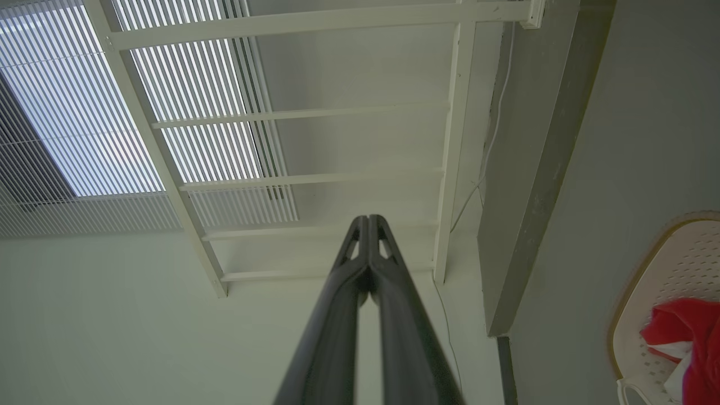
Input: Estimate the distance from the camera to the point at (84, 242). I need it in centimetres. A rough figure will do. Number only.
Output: 121
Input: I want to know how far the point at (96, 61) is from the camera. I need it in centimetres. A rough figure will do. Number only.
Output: 83
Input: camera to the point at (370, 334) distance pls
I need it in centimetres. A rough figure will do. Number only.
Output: 101
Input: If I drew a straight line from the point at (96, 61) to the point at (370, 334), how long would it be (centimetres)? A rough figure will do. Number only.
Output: 129
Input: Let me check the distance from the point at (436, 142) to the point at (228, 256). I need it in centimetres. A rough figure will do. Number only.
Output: 94
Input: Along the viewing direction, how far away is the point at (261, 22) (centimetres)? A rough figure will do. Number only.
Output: 62
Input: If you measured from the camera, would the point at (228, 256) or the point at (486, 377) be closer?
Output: point at (486, 377)
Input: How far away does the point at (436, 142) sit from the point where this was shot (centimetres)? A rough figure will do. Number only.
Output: 98
